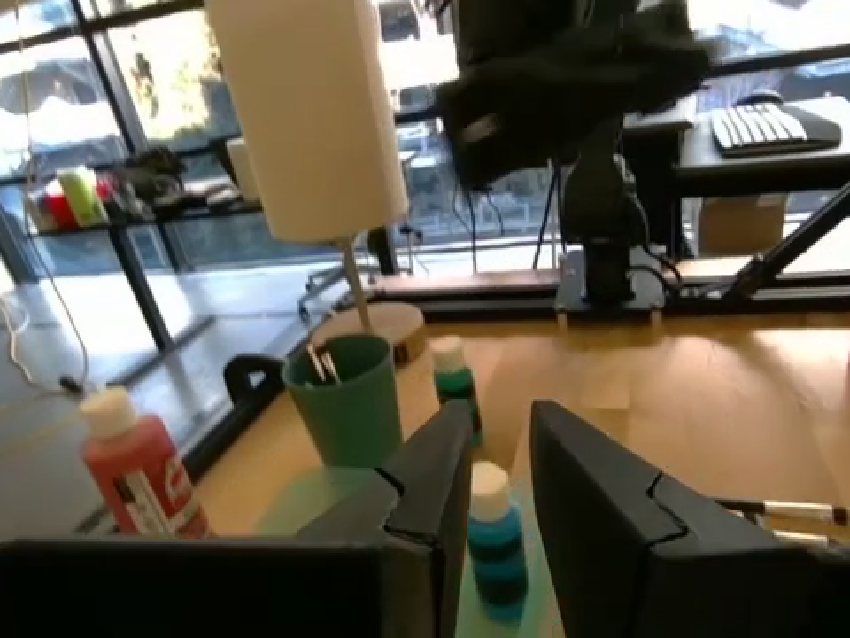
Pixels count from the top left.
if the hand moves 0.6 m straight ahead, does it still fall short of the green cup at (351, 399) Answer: No.
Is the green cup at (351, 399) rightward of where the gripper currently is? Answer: No.
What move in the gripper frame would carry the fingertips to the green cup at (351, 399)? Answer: Left 0.078 m, then down 0.135 m, then forward 0.270 m.
